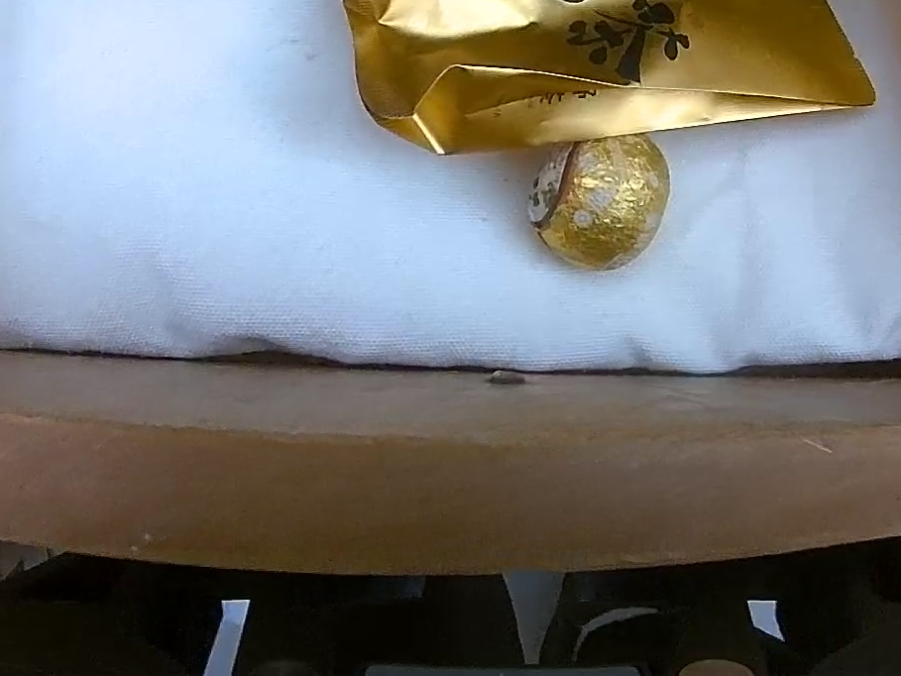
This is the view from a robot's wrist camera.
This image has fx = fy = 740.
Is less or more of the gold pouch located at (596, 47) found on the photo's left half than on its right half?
Less
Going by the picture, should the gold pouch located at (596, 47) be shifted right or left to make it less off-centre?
Left
